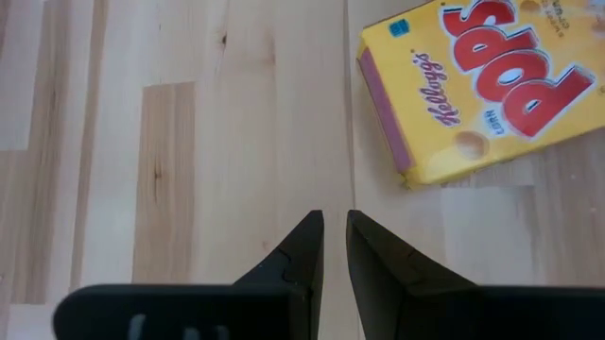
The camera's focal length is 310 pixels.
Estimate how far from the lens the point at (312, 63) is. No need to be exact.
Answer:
0.17 m from the camera.
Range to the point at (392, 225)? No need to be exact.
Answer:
Its depth is about 0.15 m.
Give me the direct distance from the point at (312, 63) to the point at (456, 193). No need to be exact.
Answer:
My estimate is 0.10 m.
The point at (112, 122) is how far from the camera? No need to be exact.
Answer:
0.19 m.
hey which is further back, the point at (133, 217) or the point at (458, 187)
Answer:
My answer is the point at (133, 217).
